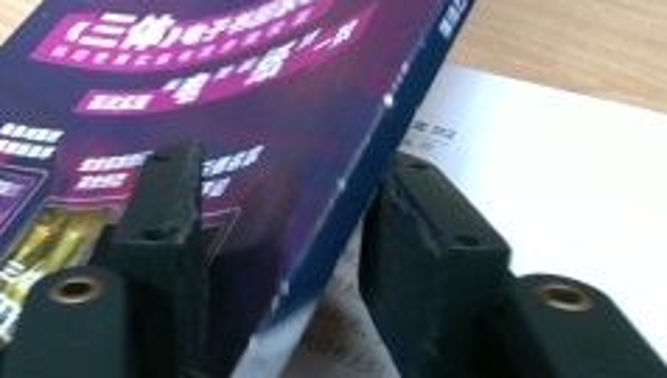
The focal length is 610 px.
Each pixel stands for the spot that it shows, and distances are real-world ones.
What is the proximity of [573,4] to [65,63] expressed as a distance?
0.17 m

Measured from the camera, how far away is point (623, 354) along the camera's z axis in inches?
2.56

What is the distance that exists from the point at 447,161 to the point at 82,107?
4.56 inches

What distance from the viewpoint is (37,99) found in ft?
0.63

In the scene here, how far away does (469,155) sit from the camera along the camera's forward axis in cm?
13.8

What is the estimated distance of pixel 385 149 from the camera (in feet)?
0.30

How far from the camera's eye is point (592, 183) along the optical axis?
5.26 inches

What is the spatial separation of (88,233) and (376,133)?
92 mm

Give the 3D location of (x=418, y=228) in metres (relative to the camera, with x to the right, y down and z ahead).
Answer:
(0.011, 0.005, 0.081)

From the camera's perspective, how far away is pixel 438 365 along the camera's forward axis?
7.9 cm

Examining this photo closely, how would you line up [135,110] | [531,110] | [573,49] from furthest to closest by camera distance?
[573,49] > [135,110] > [531,110]

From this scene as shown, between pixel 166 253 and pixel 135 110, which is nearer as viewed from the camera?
pixel 166 253

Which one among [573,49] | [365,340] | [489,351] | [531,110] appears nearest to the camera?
[489,351]

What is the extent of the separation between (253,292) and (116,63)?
14.0cm

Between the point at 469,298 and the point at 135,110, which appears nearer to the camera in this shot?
the point at 469,298

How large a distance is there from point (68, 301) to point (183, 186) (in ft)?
0.09

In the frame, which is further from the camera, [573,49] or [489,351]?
[573,49]

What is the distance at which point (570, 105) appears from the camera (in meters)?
0.14

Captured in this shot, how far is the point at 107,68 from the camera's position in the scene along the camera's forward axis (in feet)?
0.63

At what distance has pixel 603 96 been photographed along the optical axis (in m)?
0.19

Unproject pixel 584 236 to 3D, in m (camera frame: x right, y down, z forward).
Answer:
(0.048, 0.009, 0.128)

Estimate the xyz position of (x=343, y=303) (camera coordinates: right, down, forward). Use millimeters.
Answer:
(1, 22, 121)
